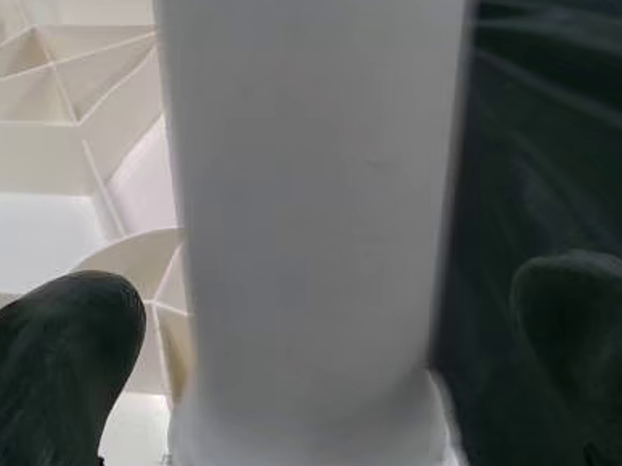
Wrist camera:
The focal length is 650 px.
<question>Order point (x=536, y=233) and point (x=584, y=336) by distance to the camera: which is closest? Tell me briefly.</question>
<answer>Looking at point (x=536, y=233) and point (x=584, y=336), the camera sits closer to point (x=584, y=336).</answer>
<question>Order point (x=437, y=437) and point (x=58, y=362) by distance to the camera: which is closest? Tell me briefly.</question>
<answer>Looking at point (x=437, y=437) and point (x=58, y=362), the camera sits closer to point (x=58, y=362).</answer>
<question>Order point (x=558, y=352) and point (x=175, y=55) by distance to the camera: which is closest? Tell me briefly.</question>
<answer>Looking at point (x=558, y=352) and point (x=175, y=55), the camera sits closer to point (x=175, y=55).</answer>
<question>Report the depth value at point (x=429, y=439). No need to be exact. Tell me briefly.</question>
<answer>The range from the camera to point (x=429, y=439) is 10 cm.</answer>
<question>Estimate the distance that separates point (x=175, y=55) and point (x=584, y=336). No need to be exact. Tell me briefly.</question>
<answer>The Euclidean distance from point (x=175, y=55) to point (x=584, y=336) measures 6 cm.</answer>
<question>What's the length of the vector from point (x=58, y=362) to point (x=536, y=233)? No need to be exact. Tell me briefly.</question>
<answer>Measured point to point, point (x=58, y=362) and point (x=536, y=233) are 21 cm apart.</answer>
